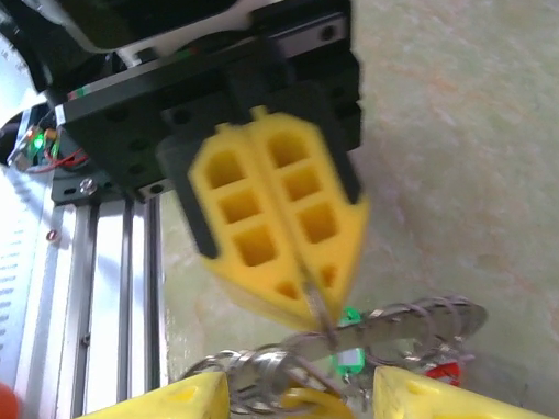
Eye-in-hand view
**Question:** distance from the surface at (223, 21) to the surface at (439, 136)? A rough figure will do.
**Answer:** 30 cm

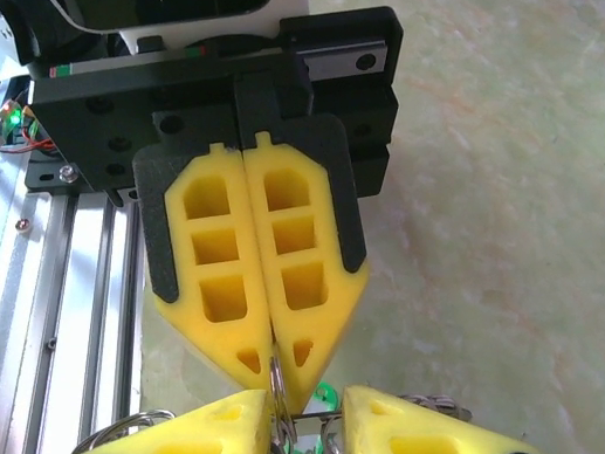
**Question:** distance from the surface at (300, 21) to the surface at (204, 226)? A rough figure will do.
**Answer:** 7 cm

